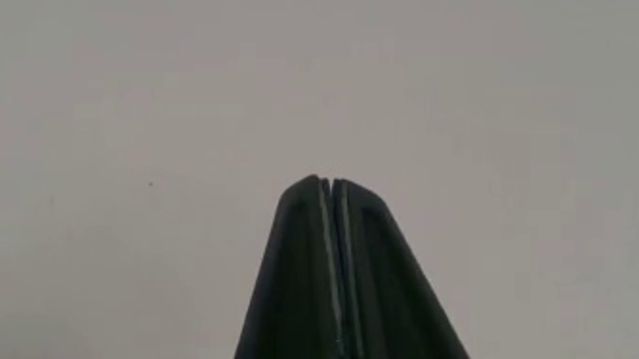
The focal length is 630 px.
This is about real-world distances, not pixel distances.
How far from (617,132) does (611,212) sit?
83mm

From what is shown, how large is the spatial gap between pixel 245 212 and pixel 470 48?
0.252 meters

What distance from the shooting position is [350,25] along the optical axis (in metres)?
0.537

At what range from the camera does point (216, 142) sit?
16.85 inches

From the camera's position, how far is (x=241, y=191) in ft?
1.303

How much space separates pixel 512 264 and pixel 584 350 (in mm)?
61

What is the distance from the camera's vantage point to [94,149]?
41.7 cm

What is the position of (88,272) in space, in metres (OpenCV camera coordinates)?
(-0.133, 0.053, 0.351)

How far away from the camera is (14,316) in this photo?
1.084 feet

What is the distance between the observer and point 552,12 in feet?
1.868

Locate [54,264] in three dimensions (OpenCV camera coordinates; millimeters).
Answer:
(-154, 49, 353)

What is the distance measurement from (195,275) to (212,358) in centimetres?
5.3

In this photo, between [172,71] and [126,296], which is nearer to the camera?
[126,296]

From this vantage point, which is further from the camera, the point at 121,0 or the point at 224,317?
the point at 121,0

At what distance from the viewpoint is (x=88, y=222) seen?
0.375 metres

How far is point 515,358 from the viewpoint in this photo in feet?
1.081

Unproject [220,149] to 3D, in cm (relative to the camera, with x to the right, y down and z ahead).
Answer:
(-6.7, -2.0, 42.4)

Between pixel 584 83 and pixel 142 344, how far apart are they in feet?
1.252

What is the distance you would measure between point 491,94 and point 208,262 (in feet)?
0.835

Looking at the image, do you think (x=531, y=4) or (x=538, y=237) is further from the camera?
(x=531, y=4)

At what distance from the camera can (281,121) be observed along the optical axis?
447mm
